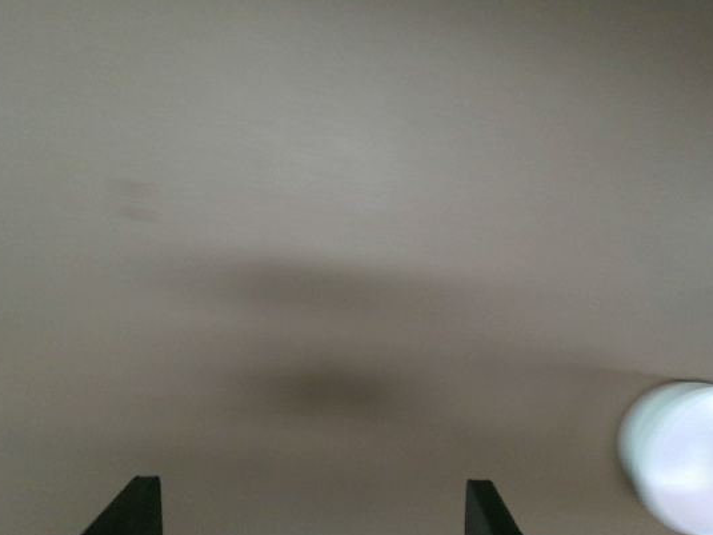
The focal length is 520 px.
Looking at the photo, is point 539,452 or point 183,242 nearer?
point 183,242

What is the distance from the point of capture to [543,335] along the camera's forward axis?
0.42 m

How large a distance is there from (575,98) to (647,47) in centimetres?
6.3

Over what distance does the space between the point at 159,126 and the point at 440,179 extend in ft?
0.70

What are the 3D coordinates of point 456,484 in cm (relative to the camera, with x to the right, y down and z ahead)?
(8.6, 18.7, 43.5)

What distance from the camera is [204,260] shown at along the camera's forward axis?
1.299 feet

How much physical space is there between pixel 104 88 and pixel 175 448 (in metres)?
0.28

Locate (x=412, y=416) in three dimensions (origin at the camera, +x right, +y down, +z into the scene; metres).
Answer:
(0.046, 0.124, 0.425)

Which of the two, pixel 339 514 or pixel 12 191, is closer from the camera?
pixel 12 191

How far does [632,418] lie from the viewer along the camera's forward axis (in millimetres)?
434

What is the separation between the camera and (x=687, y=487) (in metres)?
0.43

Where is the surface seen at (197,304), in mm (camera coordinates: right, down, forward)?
(-124, 29, 401)

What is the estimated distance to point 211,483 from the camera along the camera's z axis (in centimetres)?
42.3

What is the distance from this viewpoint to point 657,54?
39.4 centimetres

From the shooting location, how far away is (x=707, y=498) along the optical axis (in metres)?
0.43

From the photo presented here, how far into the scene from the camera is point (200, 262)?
0.40 meters

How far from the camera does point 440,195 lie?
400mm

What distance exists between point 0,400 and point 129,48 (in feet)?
0.96

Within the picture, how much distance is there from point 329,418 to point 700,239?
33.0cm

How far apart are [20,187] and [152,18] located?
15.8 cm
